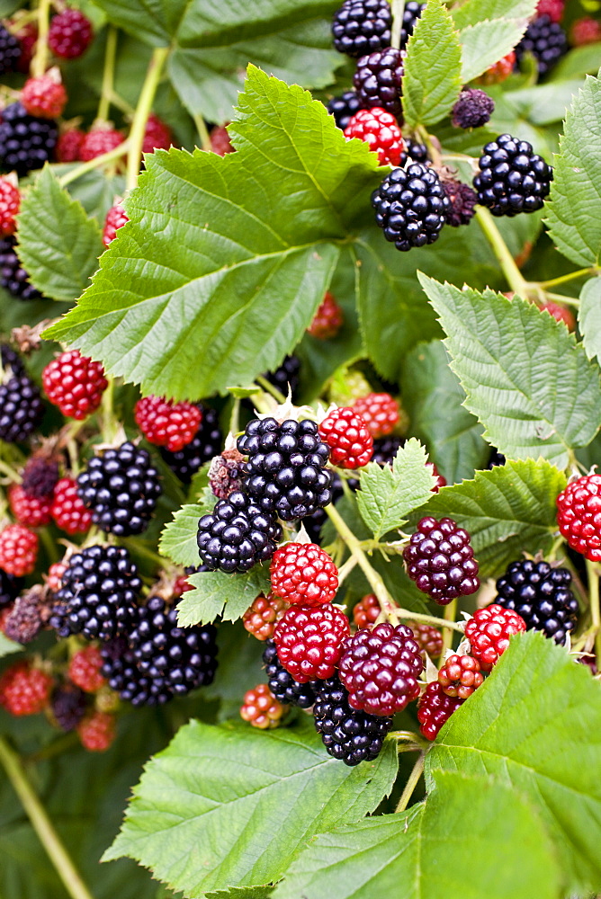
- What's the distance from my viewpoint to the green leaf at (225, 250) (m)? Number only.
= 0.270
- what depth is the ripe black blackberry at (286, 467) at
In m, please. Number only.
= 0.225
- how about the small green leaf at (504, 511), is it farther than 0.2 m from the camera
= yes
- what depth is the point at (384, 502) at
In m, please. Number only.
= 0.236
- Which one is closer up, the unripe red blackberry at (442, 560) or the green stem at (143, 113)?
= unripe red blackberry
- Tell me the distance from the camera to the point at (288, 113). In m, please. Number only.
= 0.251
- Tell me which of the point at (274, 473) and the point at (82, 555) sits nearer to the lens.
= point at (274, 473)
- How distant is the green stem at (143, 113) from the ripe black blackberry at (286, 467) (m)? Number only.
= 0.134
